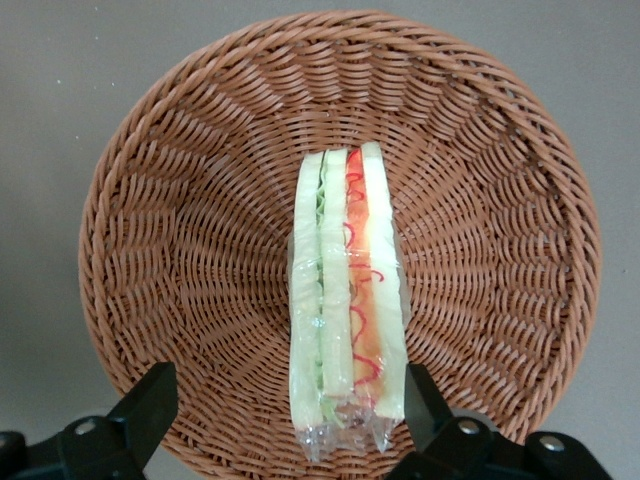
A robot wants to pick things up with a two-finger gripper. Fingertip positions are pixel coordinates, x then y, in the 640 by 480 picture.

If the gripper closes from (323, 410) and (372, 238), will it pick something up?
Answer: No

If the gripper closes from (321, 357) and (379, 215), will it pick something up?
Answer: No

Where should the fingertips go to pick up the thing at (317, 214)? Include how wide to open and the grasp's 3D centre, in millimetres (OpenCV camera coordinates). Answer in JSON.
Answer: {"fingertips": [[269, 302], [430, 289]], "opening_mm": 77, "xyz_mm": [13, 24, 185]}

